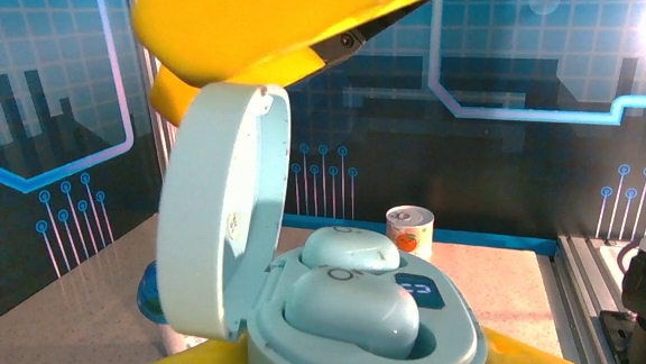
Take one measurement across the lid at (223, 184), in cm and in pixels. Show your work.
Actual size ≈ 3.7 cm
Edges: (204, 336), (237, 84)
Size in the image = √((237 - 204)² + (336 - 84)²) = 254 px
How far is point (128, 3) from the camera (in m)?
0.73
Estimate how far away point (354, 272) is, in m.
0.07
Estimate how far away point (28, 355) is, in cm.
50.2
